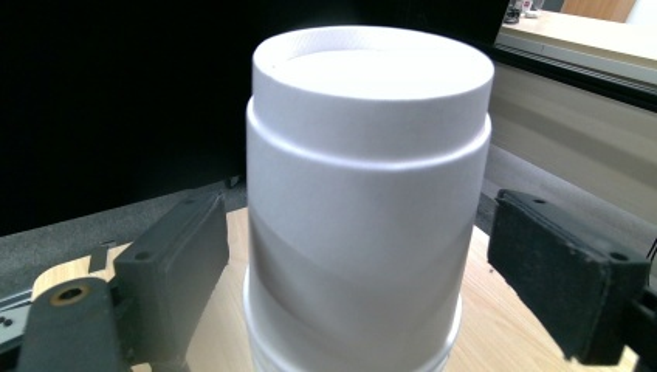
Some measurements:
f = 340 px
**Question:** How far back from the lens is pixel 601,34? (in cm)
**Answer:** 128.9

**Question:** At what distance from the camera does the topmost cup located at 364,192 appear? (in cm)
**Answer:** 8.3

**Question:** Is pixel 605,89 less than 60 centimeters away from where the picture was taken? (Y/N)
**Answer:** N

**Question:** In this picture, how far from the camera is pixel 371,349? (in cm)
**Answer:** 10.6

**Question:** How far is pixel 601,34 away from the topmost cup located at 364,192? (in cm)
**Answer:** 170.0

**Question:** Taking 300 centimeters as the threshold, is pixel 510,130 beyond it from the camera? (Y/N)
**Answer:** N

